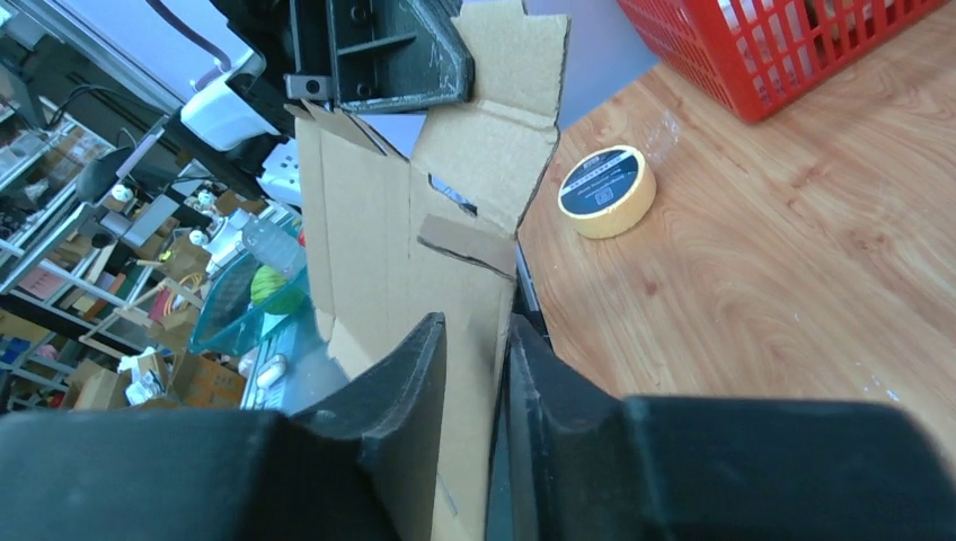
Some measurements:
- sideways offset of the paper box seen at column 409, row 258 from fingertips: 19 mm to the left
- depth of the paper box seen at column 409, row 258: 192 mm
